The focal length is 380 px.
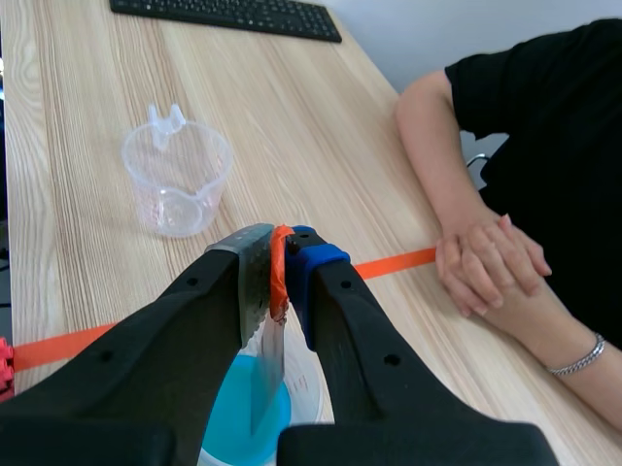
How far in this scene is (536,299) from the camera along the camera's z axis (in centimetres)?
40.8

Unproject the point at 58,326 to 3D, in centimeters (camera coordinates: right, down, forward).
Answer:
(-20.8, 7.7, 30.3)

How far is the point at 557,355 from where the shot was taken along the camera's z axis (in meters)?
0.413

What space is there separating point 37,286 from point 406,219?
0.411 metres

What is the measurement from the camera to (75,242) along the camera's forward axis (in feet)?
1.142

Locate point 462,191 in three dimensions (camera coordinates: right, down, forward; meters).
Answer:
(0.192, -0.052, 0.504)

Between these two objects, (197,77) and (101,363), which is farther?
(197,77)

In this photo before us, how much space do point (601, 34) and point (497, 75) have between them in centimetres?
12.5

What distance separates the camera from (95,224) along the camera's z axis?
365 mm

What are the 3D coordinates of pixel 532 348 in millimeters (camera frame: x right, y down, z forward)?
(245, 134, 428)

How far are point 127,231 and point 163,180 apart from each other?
0.239 ft

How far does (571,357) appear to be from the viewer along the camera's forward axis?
0.406 metres

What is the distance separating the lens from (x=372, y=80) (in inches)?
28.15

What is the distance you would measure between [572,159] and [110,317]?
1.900ft

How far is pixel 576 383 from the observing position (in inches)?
16.14

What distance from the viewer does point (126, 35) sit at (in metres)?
0.558

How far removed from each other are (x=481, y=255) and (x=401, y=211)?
141 mm

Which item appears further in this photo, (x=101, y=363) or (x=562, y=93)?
(x=562, y=93)

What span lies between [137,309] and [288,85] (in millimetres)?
429

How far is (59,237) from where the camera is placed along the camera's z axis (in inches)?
13.64

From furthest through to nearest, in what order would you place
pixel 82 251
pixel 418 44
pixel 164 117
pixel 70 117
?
pixel 418 44
pixel 164 117
pixel 70 117
pixel 82 251

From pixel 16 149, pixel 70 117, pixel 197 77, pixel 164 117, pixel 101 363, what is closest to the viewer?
pixel 101 363

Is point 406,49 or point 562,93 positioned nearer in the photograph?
point 562,93
